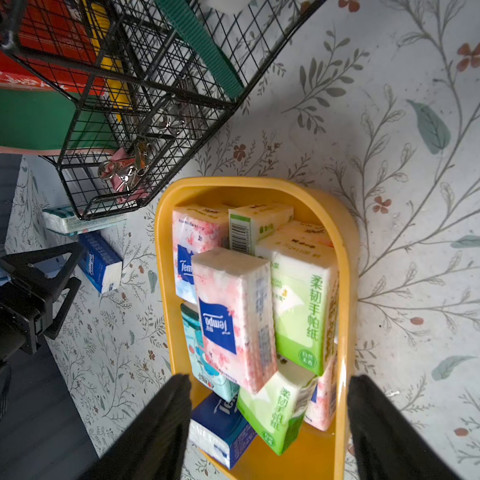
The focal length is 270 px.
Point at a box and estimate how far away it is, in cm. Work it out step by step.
Position in the image: (101, 264)
Opposite edges: (84, 272), (113, 250)
Size in the image = √((113 - 84)² + (272 - 250)²) = 36 px
Actual size ≈ 5.4 cm
Depth = focal length · actual size / size in the image = 270 · 5.4 / 36 = 40.5 cm
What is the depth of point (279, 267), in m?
0.17
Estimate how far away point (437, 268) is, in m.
0.18
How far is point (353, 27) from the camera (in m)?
0.18
